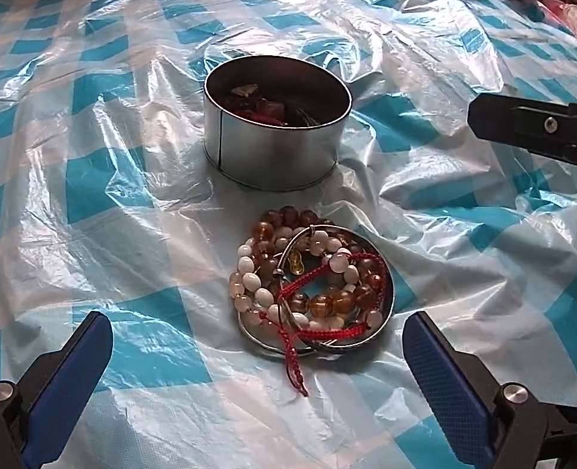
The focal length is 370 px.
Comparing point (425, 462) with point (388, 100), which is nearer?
point (425, 462)

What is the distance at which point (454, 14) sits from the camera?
0.44 meters

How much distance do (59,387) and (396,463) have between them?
12.1 centimetres

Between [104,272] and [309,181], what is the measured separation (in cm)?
13.8

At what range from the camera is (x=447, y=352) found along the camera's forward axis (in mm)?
89

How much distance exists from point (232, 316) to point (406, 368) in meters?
0.09

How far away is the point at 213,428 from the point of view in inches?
4.79

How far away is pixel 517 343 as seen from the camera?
0.15 m

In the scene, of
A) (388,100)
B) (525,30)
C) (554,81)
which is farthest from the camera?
(525,30)

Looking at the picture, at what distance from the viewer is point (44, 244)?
17.0 cm

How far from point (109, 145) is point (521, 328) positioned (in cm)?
27.4

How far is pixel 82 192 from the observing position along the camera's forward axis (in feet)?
0.65

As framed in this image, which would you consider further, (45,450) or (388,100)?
(388,100)

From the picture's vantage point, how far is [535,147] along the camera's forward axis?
0.11m

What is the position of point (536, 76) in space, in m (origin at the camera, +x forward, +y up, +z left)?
(0.373, 0.201, -0.337)

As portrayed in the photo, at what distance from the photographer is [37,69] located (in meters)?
0.29

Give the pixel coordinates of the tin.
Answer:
(277, 121)

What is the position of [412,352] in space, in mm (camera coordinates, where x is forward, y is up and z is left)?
(109, -38, -40)
